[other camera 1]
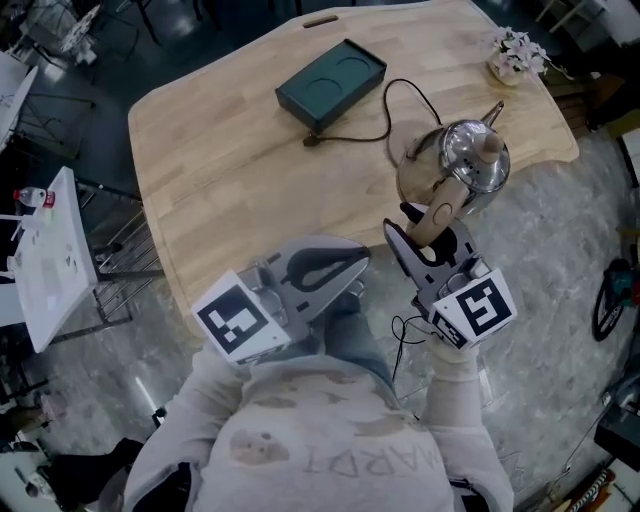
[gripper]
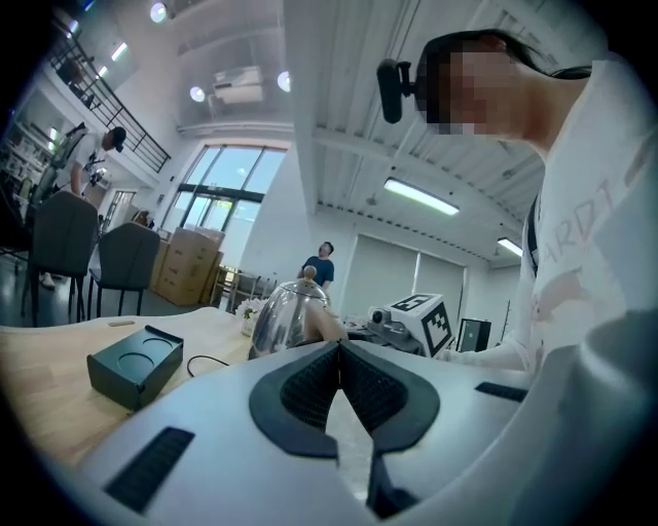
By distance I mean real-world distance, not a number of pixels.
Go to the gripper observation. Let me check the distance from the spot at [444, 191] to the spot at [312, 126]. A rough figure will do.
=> 2.1 m
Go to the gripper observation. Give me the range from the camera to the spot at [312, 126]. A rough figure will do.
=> 1.4 m
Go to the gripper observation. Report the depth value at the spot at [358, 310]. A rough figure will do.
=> 3.4 m
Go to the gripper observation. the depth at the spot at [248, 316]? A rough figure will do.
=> 0.7 m
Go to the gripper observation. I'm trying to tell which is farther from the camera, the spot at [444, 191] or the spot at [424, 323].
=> The spot at [444, 191]
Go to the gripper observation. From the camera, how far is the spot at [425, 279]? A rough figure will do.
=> 3.7 m
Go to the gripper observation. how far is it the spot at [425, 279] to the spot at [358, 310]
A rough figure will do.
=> 1.9 m
